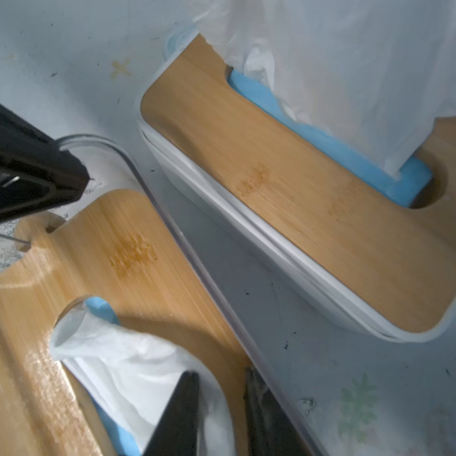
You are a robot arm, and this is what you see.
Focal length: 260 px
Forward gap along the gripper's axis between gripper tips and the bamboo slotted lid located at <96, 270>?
4.0 centimeters
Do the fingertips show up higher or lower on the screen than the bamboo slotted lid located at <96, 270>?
lower
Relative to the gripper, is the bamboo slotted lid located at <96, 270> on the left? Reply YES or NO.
YES
